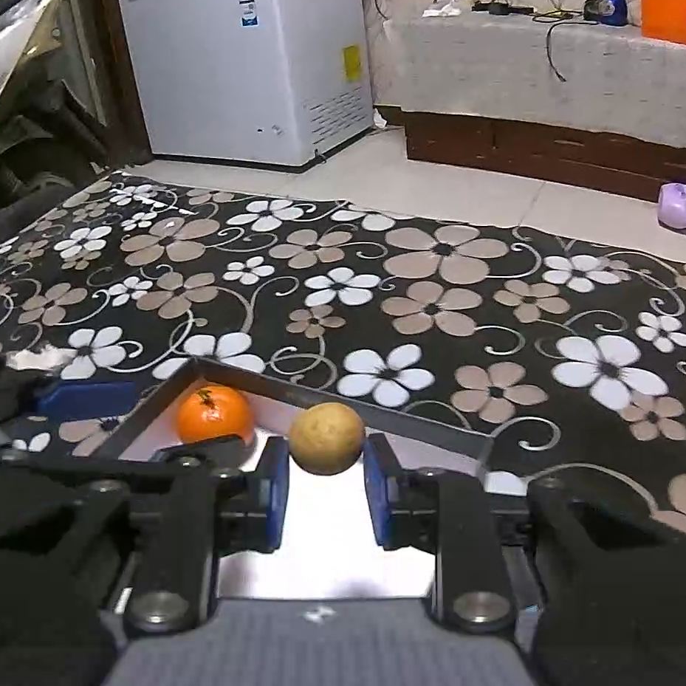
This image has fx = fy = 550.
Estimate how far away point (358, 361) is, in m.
0.36
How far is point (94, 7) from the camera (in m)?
1.91
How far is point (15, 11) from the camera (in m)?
0.96
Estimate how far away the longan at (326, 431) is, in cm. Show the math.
Physical size: about 1.8 cm
Opposite edges: (326, 402), (326, 475)
Apparent size = 475 - 402 = 73 px
Depth = focal length * physical size / apparent size = 550 * 1.8 / 73 = 13.6 cm
